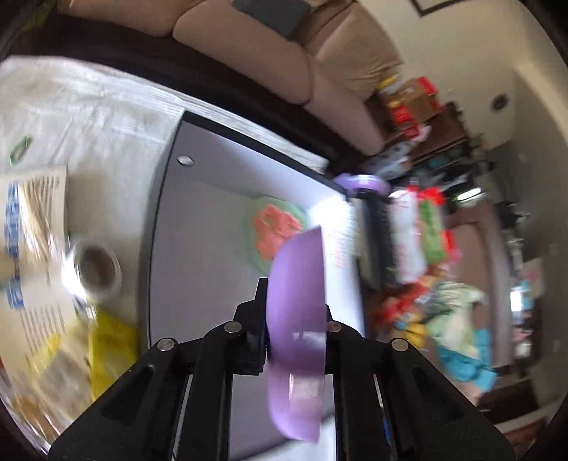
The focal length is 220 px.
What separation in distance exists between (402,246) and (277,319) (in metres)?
0.418

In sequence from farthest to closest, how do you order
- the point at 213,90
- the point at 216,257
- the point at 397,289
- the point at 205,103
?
the point at 213,90
the point at 397,289
the point at 205,103
the point at 216,257

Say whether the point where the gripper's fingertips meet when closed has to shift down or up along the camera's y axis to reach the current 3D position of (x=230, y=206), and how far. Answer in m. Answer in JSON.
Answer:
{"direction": "up", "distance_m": 0.068}

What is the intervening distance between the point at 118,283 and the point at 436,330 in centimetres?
158.0

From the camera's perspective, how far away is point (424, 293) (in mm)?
360

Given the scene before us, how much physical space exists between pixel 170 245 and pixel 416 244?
1.418 feet

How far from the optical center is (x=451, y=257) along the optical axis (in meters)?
0.443

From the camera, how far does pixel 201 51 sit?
539 millimetres

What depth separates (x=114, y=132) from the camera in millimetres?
219

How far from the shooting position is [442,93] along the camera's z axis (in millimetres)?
1382

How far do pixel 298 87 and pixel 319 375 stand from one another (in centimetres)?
93.5

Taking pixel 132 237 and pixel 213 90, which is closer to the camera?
pixel 132 237

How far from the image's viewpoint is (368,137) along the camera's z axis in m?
1.053

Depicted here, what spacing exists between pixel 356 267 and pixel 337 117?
0.837 meters

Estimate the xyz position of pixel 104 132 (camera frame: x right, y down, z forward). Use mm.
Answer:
(-247, -135, 208)

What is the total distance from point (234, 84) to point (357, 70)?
2.781ft

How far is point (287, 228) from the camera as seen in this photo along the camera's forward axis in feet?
1.188

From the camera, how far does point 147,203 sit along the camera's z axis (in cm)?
24.2

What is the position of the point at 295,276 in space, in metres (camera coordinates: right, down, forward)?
(0.005, 0.018, 0.081)

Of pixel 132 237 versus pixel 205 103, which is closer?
pixel 132 237

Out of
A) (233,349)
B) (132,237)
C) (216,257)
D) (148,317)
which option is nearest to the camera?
(233,349)

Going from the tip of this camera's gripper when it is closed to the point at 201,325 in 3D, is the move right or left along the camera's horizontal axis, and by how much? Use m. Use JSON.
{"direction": "left", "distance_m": 0.101}

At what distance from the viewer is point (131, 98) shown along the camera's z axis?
0.781ft

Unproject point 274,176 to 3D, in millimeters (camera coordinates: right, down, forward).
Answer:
(-10, -73, 301)

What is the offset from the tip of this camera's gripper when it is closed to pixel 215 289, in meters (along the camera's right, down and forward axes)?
(-0.087, 0.044, 0.140)

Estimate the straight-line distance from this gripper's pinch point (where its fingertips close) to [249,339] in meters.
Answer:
0.058
